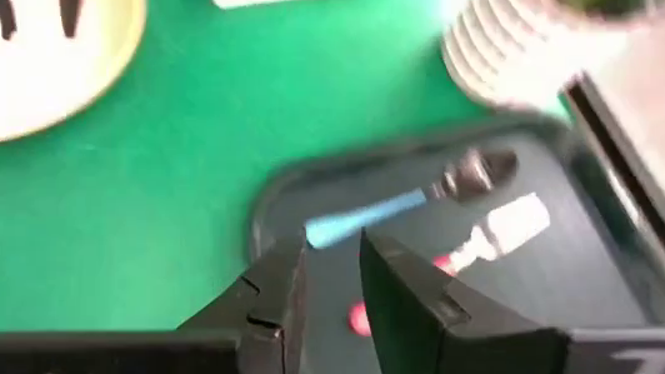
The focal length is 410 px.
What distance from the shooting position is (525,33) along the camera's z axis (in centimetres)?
34.5

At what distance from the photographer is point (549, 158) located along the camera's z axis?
1.332 ft

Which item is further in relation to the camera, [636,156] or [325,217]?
[636,156]

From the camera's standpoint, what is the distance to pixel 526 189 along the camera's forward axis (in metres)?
0.387

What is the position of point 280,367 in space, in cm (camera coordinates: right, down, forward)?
(-0.8, 2.8, 6.3)

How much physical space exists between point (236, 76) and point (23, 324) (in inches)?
9.78

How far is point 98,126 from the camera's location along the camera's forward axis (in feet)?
1.036

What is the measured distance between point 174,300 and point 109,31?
0.232m

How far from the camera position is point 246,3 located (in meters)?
0.393

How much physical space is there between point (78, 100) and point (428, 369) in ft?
1.100

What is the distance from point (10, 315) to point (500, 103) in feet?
1.469

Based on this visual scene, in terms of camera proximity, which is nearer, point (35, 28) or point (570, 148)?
point (35, 28)

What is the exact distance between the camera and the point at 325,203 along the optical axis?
33.8 cm

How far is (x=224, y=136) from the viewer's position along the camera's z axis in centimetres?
33.8

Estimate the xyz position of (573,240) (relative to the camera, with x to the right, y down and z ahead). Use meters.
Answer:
(0.214, 0.048, 0.379)

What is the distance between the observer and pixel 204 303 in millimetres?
290

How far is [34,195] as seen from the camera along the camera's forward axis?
287 millimetres

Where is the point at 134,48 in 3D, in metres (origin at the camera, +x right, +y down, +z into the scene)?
(-0.176, -0.123, 0.348)

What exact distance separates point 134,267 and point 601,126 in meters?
0.455

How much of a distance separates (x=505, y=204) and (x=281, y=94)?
0.224 metres
